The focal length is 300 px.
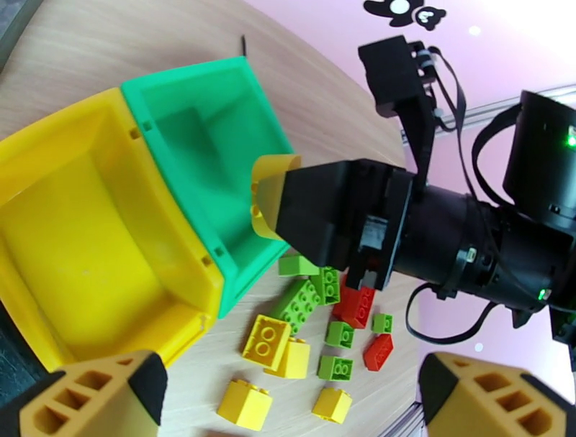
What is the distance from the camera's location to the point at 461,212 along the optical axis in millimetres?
147

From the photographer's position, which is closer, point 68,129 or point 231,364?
point 68,129

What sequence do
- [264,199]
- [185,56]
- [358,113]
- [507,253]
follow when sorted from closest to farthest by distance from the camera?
[507,253]
[264,199]
[185,56]
[358,113]

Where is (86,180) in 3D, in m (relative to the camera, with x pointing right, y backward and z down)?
(-0.157, -0.189, -0.033)

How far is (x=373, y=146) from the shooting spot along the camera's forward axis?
1.839 ft

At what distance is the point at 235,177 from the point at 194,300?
0.136 meters

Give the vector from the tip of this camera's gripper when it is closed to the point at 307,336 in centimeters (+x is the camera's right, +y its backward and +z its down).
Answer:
(1.7, -25.5, 8.5)

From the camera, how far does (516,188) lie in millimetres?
119

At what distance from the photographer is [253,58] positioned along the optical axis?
0.352 meters

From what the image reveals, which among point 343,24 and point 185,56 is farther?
point 343,24

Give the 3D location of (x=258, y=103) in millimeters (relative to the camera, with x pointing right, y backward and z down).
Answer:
(-27, -238, -100)

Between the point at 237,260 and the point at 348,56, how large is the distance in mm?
443

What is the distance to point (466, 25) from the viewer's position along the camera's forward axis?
36.8 centimetres

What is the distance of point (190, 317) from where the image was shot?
7.96 inches

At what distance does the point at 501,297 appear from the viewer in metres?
0.136

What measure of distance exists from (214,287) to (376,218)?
105 mm

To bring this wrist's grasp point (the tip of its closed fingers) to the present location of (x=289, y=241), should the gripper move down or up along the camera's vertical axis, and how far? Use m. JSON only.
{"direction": "up", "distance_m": 0.039}

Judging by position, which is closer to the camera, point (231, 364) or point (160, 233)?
point (160, 233)

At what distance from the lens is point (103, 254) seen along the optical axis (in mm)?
193

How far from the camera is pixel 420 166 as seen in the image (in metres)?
0.153

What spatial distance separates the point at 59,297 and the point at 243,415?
18.0 cm

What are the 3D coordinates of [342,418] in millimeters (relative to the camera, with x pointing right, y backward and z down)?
(66, -322, 249)

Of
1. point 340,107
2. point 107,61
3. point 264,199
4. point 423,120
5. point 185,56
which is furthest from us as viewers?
point 340,107

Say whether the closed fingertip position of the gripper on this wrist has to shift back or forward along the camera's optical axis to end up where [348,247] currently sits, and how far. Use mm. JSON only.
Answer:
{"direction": "forward", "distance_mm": 70}

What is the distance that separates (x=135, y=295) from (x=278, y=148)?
0.550ft

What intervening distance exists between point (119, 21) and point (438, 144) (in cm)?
75.8

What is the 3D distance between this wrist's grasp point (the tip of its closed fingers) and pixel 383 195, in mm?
96
